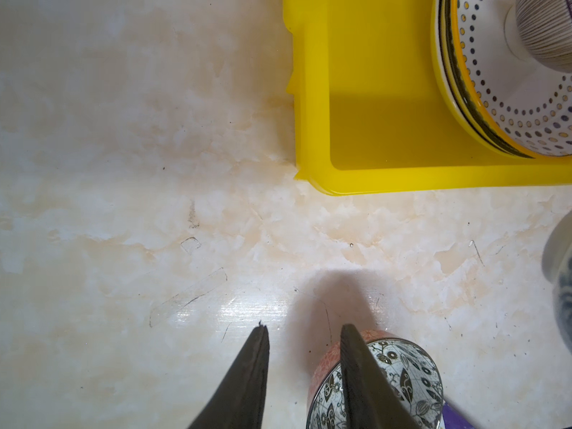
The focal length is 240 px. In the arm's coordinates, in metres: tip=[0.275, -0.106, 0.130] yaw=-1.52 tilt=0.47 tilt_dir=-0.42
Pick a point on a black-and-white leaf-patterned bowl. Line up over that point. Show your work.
Black-and-white leaf-patterned bowl: at (409, 368)
Going straight down, the gripper lands at: (268, 260)
Offset right in the picture ~ 0.114 m
Offset up in the picture ~ -0.085 m
Picture right, in the arm's axes = (cos(yaw), sin(yaw)) = (cos(-1.52), sin(-1.52)) = (0.051, -0.999)
Picture up, in the arm's axes = (-sin(yaw), cos(yaw)) = (0.999, 0.051)
Move = offset right * picture right + offset up * picture up = 0.114 * (0.051, -0.999) + (-0.085) * (0.999, 0.051) = (-0.079, -0.118) m
Goal = tip + move = (0.275, -0.106) + (-0.079, -0.118) = (0.196, -0.224) m
Length of the move = sqrt((-0.079)**2 + (-0.118)**2) = 0.142 m
Lined up to begin with (within 0.02 m)? 0.142 >= 0.02, so no
